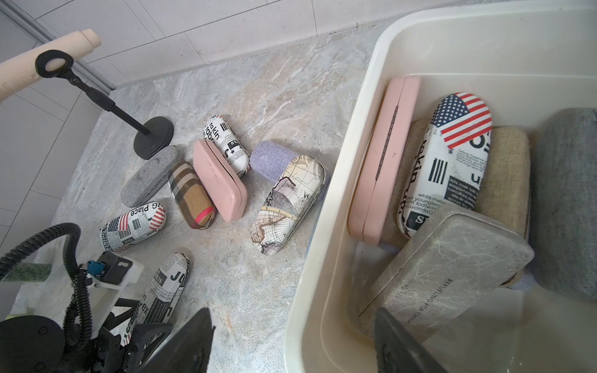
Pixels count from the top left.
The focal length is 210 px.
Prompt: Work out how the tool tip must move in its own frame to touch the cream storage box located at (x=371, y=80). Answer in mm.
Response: right 72, up 92, forward 152

